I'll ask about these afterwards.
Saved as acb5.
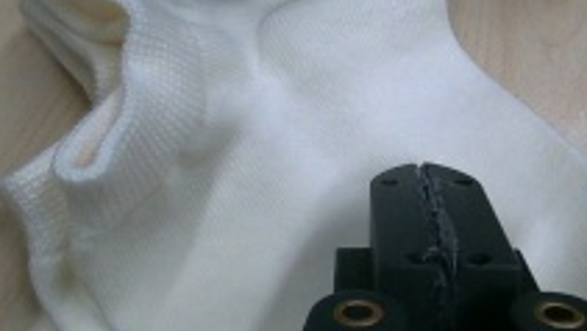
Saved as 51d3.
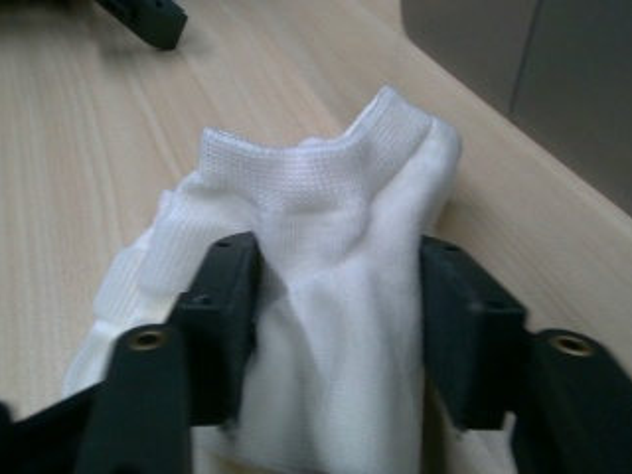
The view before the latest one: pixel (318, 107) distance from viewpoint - 10.8 cm
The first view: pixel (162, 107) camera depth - 8.9 cm
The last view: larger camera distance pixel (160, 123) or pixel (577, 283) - pixel (160, 123)
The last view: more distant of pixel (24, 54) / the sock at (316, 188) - pixel (24, 54)
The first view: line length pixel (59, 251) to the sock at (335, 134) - 4.9 cm
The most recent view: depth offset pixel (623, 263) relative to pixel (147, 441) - 6.6 cm
